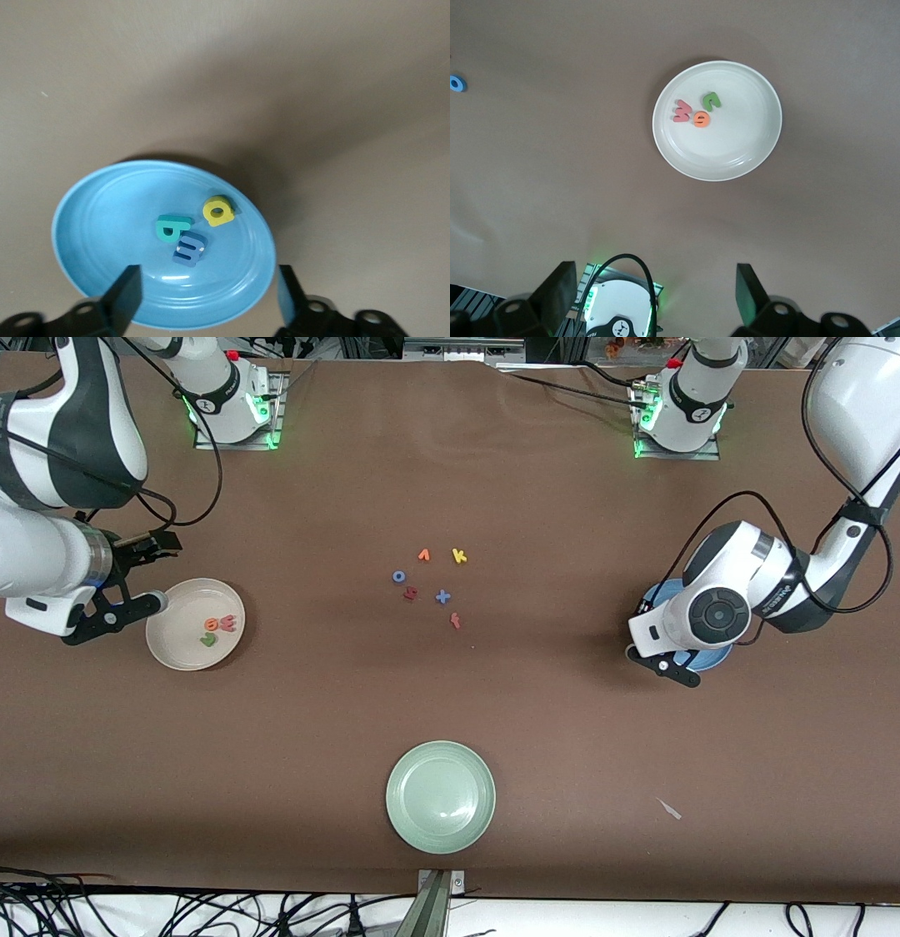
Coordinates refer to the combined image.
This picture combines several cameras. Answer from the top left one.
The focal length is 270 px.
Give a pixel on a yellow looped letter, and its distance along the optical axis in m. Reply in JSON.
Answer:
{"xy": [218, 210], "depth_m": 0.239}

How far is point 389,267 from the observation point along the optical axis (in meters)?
0.27

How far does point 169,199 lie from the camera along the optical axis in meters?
0.24

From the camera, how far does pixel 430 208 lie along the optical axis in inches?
9.49

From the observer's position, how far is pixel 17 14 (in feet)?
0.60

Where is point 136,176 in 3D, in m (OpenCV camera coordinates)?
(-0.076, 0.004, 0.227)

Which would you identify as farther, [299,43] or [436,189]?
[436,189]

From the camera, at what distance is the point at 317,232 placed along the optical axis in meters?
0.26

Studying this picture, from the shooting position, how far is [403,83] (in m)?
0.20

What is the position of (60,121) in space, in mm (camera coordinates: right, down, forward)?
(-133, -40, 215)

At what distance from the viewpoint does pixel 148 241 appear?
0.857 feet

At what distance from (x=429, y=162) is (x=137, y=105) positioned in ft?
0.79

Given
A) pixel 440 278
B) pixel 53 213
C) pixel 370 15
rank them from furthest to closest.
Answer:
pixel 440 278 → pixel 53 213 → pixel 370 15

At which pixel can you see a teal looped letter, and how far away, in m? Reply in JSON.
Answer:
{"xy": [171, 228], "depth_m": 0.252}

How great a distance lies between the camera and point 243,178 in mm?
233

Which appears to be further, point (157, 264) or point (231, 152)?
point (157, 264)

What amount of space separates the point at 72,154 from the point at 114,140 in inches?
1.64

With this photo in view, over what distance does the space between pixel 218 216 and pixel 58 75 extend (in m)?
0.17

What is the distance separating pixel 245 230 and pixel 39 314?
168 millimetres
